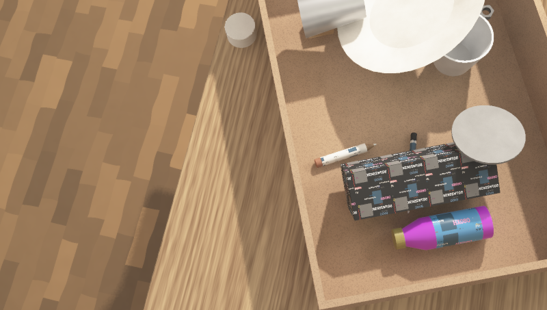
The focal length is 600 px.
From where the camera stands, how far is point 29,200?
1.625 m

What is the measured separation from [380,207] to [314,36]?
32.6 centimetres

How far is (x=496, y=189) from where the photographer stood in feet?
2.779

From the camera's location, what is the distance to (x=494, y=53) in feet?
3.204

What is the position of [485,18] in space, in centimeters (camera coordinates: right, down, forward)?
(32.0, -20.6, 91.1)

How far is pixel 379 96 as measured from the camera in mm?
970

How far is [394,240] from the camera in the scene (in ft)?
2.881

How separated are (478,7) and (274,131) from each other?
1.162 ft

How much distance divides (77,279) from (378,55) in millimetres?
1042

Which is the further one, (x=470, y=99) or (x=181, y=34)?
(x=181, y=34)

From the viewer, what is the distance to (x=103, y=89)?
5.599 feet

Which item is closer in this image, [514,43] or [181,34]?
[514,43]

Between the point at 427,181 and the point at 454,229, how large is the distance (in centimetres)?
7.9

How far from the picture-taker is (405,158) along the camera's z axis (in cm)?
86.2

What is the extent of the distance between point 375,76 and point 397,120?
0.083 metres

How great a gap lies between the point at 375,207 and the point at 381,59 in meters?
0.223

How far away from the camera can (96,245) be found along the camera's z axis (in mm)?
1574

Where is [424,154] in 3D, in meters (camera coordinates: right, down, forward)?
(0.217, -0.001, 0.864)

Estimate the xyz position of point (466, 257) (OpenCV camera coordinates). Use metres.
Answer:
(0.284, 0.151, 0.884)

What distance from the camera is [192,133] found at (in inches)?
38.52
